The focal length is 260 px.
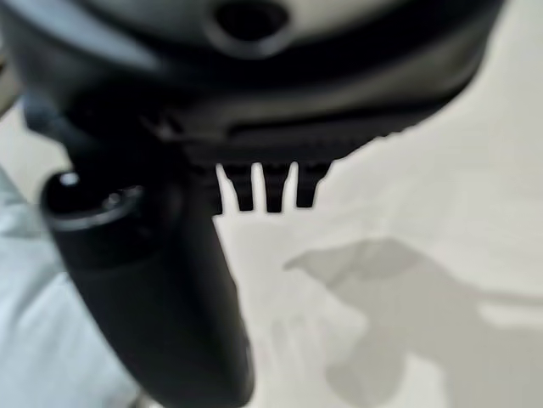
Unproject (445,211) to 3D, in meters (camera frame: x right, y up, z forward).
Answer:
(0.168, 0.002, 0.245)

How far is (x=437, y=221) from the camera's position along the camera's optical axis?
0.246m

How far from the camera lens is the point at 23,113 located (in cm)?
5.3

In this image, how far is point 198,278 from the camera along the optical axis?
71 millimetres

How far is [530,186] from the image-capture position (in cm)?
21.5

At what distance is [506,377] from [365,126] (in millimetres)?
226

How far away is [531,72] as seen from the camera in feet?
0.831

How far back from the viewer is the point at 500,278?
7.90 inches

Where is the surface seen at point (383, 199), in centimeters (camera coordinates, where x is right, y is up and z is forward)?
(12.7, 1.6, 28.9)

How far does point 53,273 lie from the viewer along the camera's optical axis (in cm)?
30.4

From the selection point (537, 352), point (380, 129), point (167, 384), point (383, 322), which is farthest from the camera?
point (383, 322)

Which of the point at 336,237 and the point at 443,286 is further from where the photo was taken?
the point at 336,237

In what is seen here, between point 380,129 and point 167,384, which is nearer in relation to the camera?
point 380,129

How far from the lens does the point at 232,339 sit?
8.7 cm

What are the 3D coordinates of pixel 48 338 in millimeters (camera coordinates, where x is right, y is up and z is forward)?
(-244, -138, 279)

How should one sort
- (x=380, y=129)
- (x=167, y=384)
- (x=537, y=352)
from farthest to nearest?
1. (x=537, y=352)
2. (x=167, y=384)
3. (x=380, y=129)

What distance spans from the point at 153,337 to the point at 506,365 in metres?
0.237

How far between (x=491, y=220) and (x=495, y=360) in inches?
4.36

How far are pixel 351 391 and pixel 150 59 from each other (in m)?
0.273

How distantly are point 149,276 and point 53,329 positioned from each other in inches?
12.90

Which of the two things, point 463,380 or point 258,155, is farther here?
point 463,380

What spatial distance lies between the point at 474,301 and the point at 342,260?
11.7 cm

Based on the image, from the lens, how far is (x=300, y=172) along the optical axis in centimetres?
13.1
